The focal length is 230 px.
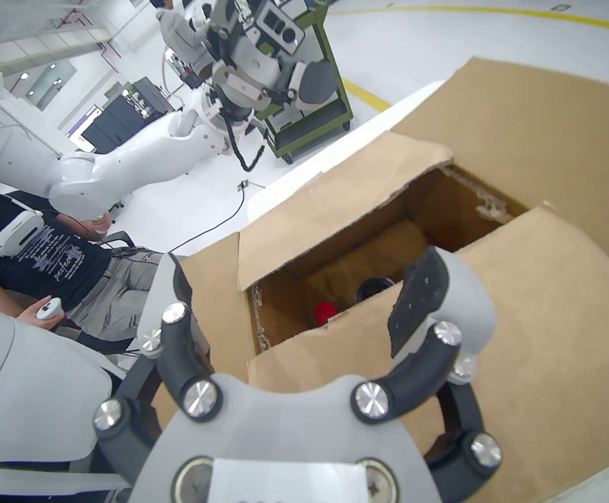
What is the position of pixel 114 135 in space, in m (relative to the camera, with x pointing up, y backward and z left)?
(1.831, -3.566, 3.078)

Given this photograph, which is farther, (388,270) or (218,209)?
(218,209)

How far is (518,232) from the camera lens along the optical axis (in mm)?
139

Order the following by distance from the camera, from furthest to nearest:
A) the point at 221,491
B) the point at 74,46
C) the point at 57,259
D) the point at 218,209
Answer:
the point at 74,46 > the point at 218,209 > the point at 57,259 > the point at 221,491

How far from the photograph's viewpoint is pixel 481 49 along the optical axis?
5.160ft

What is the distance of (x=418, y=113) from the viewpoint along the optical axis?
256mm

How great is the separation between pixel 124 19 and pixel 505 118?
6.51 m

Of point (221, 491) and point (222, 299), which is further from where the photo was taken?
point (222, 299)

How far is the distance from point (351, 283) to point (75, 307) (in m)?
0.97

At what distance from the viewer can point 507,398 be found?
0.10 m

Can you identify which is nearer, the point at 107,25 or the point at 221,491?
the point at 221,491

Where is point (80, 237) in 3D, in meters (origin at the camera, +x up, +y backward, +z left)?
(0.030, -0.761, 0.777)

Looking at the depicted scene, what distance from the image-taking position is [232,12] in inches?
7.68

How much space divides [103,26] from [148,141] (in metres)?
6.33

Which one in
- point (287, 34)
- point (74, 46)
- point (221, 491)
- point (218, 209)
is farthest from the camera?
point (74, 46)

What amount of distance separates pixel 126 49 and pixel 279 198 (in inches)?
239.12

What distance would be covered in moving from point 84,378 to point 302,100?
20.66 inches

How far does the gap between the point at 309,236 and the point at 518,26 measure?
9.081 ft

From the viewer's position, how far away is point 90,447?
0.32 meters

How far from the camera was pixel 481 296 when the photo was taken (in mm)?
73

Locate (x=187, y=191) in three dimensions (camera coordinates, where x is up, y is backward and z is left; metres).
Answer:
(0.623, -2.577, 1.297)

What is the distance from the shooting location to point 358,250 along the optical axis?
14.68 inches

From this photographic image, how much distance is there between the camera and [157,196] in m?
2.91
